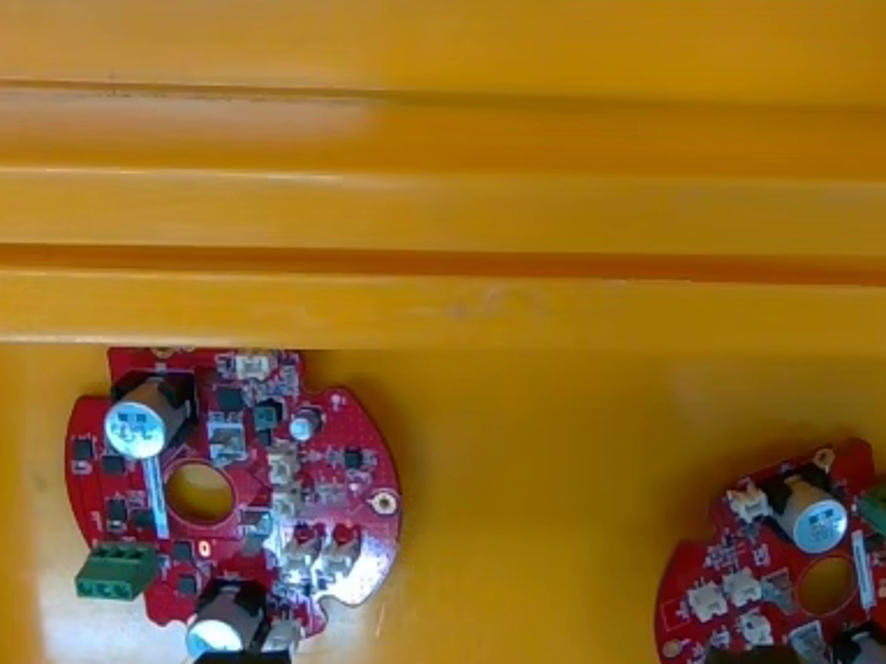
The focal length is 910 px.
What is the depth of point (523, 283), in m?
0.170
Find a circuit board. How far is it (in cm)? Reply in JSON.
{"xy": [331, 510], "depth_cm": 23.8}
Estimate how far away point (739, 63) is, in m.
0.226
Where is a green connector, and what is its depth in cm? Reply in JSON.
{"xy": [109, 572], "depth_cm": 23.8}
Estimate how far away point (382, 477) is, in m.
0.234
